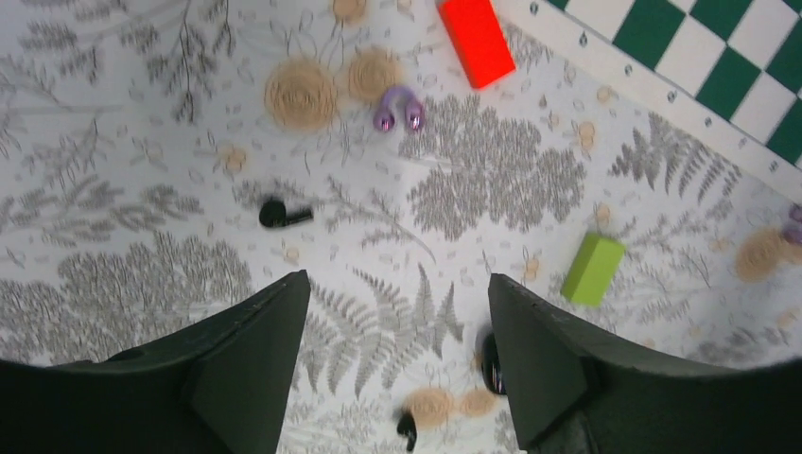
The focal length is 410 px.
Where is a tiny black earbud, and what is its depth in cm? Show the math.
Location: (274, 219)
Opposite edges: (259, 213), (312, 213)
Apparent size = 312 − 259 = 53 px
Real size ≈ 3.0 cm
Depth = focal length × real size / apparent size = 410 × 3.0 / 53 = 23.2 cm
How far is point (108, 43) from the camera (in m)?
0.200
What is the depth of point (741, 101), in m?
0.273
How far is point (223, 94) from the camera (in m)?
0.217
